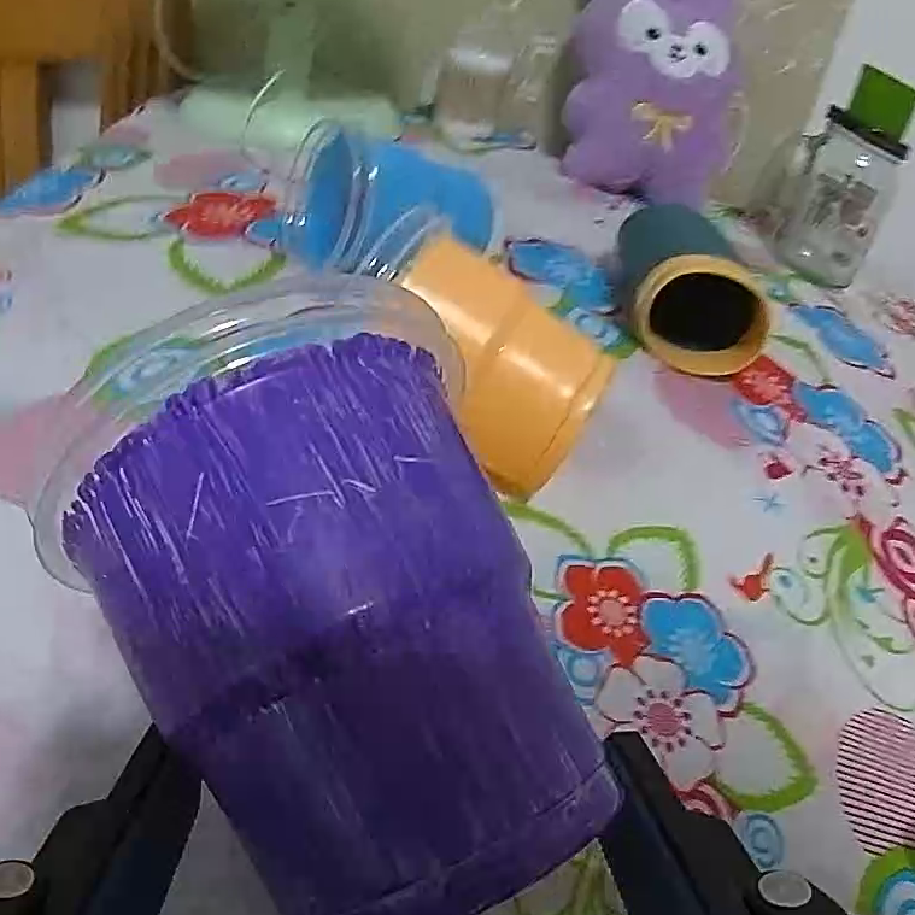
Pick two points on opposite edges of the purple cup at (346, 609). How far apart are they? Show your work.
True size ≈ 5.3 cm
Opposite edges: (138, 689), (519, 543)
Size in the image = √((519 - 138)² + (689 - 543)²) = 408 px
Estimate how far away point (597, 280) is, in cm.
38.5
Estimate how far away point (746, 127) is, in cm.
53.6
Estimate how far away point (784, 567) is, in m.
0.248
